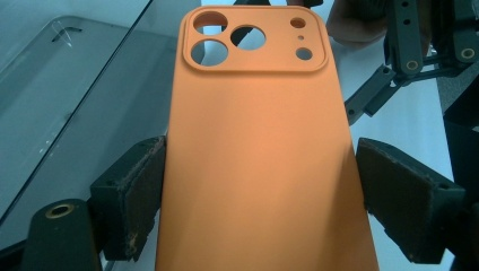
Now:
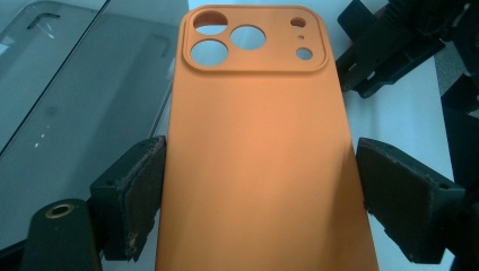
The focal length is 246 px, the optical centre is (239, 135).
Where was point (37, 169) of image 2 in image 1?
[56, 172]
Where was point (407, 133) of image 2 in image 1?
[410, 147]
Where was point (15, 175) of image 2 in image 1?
[35, 177]
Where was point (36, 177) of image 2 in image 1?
[55, 179]
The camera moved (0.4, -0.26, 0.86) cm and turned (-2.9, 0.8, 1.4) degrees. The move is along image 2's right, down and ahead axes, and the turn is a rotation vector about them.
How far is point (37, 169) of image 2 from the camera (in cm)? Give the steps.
Same point in image 1: (56, 172)
Lens distortion: small
Corrected for the turn = (56, 172) rotated by (2.9, -0.8, -1.4) degrees = (53, 164)
Disparity in x = 53 − 37 = 16 px
Pixels from centre = 53 − 239 = -186 px
Depth = (focal length × move right − pixels from centre × move ahead) / disparity = (246 × 0.4 − (-186) × 0.86) / 16 = (98.4 − (-159.96)) / 16 = 258.36 / 16 = 16.1 cm
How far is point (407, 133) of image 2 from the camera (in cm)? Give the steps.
Same point in image 1: (410, 147)
Lens distortion: small
Corrected for the turn = (410, 147) rotated by (2.9, -0.8, -1.4) degrees = (405, 130)
Disparity in y = 130 − 133 = -3 px, too small to triangulate
Depth ≈ 19.5 cm
